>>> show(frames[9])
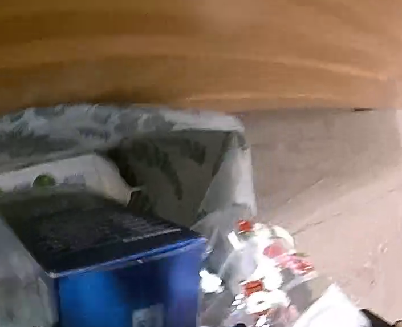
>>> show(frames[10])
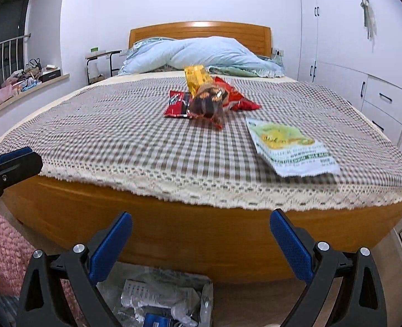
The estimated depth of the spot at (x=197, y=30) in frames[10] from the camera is 1.581 m.
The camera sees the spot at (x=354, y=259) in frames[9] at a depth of 0.667 m.
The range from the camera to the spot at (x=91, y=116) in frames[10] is 0.372 m.
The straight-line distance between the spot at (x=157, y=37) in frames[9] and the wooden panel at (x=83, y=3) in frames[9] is 0.041 m.
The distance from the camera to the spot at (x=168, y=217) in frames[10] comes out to 0.203 m.
